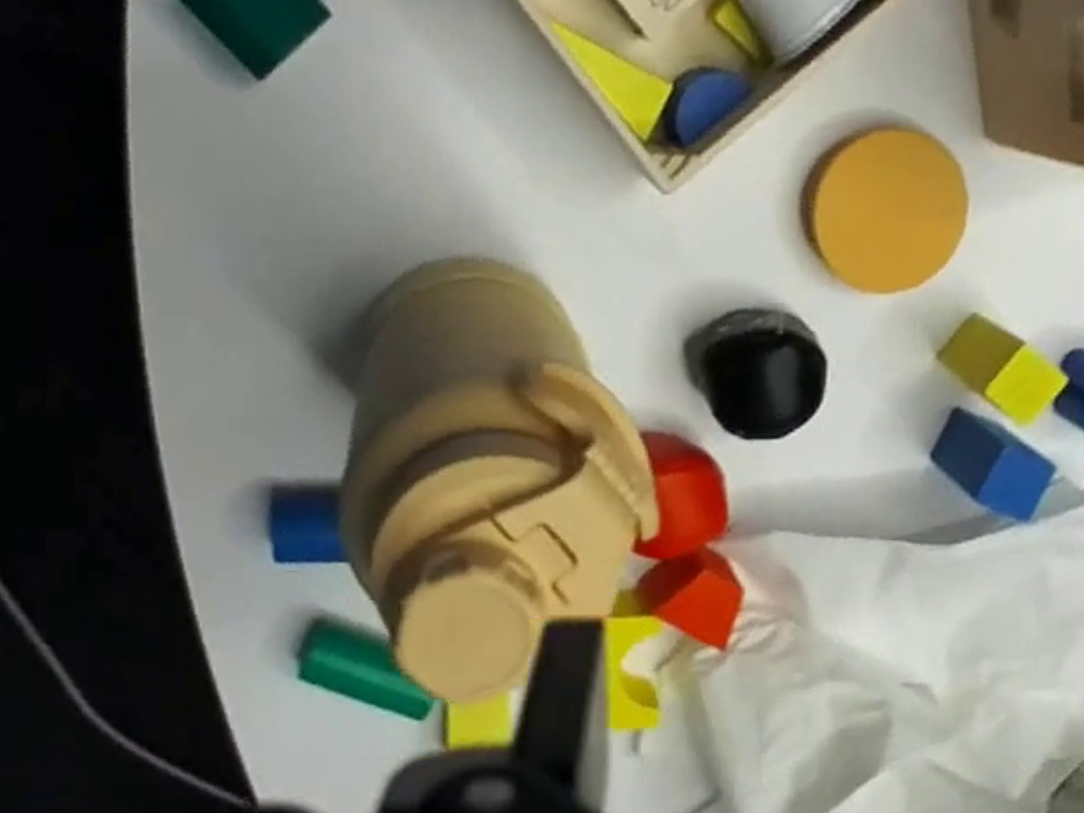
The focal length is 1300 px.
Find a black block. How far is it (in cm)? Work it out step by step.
Position in the image: (762, 374)
Edge pixels: (726, 312), (794, 429)
Span in pixels = √((794 − 726)² + (429 − 312)²) = 135 px
True span ≈ 6.0 cm
Depth = focal length × true span ÷ span in pixels = 1300 × 6.0 ÷ 135 = 57.8 cm
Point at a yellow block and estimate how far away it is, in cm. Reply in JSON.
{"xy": [1005, 369], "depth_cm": 56.6}
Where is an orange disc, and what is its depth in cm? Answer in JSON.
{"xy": [886, 209], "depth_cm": 57.3}
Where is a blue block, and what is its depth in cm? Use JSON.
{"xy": [991, 463], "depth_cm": 58.4}
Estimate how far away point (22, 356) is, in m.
1.325
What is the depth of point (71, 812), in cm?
154.6
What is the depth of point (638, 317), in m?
0.585
